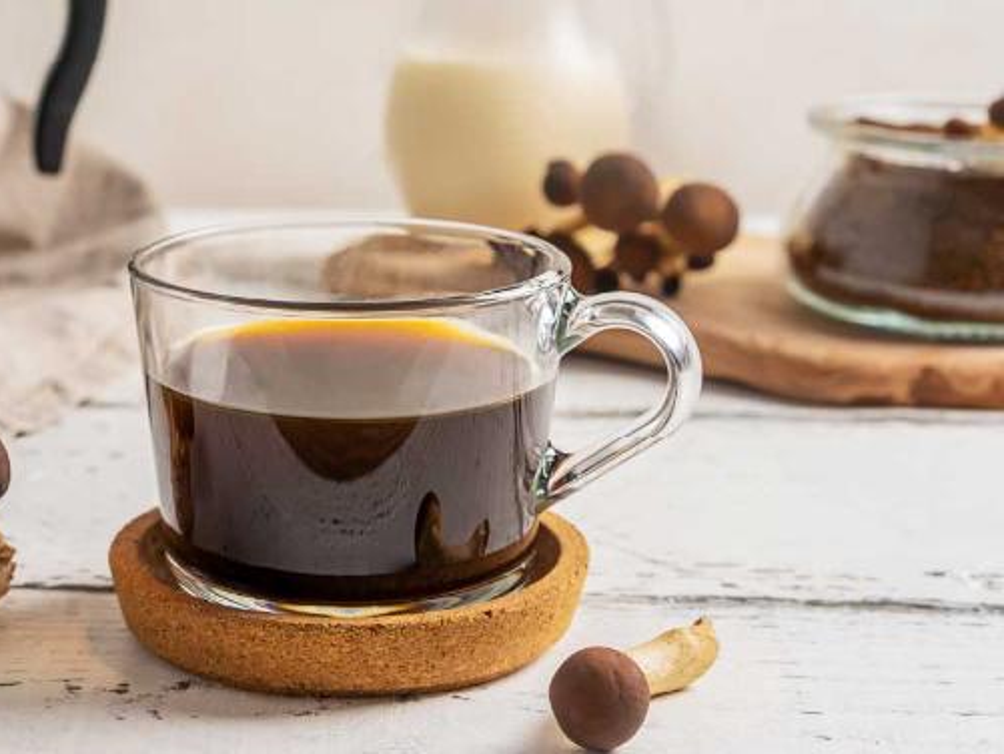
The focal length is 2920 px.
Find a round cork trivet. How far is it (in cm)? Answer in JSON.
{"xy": [349, 636], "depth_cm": 59.8}
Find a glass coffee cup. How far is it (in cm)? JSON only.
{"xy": [369, 410], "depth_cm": 60.1}
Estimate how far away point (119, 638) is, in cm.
64.0
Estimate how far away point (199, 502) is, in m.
0.621
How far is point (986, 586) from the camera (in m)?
0.681
